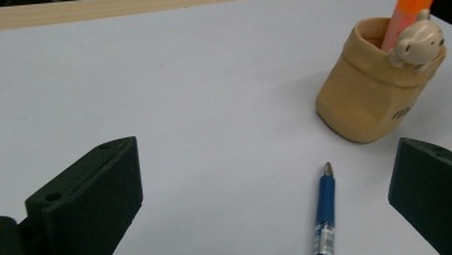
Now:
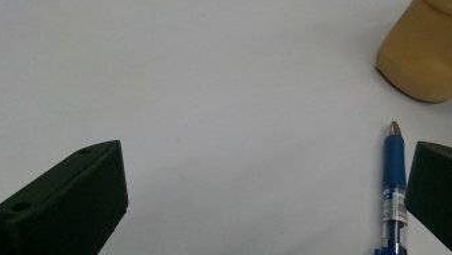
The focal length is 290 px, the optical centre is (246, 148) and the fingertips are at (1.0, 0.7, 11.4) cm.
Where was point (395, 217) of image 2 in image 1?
[323, 251]
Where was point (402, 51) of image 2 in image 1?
[333, 99]
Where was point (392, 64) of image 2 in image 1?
[328, 110]
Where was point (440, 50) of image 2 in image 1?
[362, 100]
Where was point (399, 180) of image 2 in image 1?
[328, 217]
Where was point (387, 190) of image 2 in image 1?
[318, 226]
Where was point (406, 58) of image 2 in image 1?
[337, 106]
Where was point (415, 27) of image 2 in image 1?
[341, 81]
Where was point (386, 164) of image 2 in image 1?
[319, 202]
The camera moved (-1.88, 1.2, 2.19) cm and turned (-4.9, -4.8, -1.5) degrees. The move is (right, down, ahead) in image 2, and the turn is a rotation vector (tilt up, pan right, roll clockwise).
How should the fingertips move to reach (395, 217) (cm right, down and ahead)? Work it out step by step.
Match in image 1: (323, 251)
Lens distortion: small
Without the rotation = (323, 251) rotated by (4.9, 4.8, 1.5) degrees = (345, 228)
Shift in x = 345 - 395 = -50 px
Pixels from centre = 345 - 246 = 99 px
Depth = (focal length · move right - pixels from centre · move ahead) / shift = (290 · (-1.88) - 99 · 2.19) / (-50) = (-545.2 - 216.81) / (-50) = -762.01 / (-50) = 15.2 cm
Right of the camera = (x - centre x) · depth / focal length = (395 - 246) · 15.2 / 290 = 7.8 cm
Down from the camera = (y - centre y) · depth / focal length = (217 - 148) · 15.2 / 290 = 3.6 cm
From the fingertips = (right, down, depth) - fingertips = (7.8, 3.6, 15.2) - (1.0, 0.7, 11.4) = (6.8, 2.9, 3.8) cm
Between the fingers? no
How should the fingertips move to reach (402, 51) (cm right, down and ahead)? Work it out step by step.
Match in image 1: (333, 99)
Lens distortion: small
Without the rotation = (333, 99) rotated by (4.9, 4.8, 1.5) degrees = (364, 74)
Shift in x = 364 - 402 = -38 px
Pixels from centre = 364 - 246 = 118 px
Depth = (focal length · move right - pixels from centre · move ahead) / shift = (290 · (-1.88) - 118 · 2.19) / (-38) = (-545.2 - 258.42) / (-38) = -803.62 / (-38) = 21.1 cm
Right of the camera = (x - centre x) · depth / focal length = (402 - 246) · 21.1 / 290 = 11.4 cm
Down from the camera = (y - centre y) · depth / focal length = (51 - 148) · 21.1 / 290 = -7.1 cm
From the fingertips = (right, down, depth) - fingertips = (11.4, -7.1, 21.1) - (1.0, 0.7, 11.4) = (10.4, -7.8, 9.7) cm
Between the fingers? no
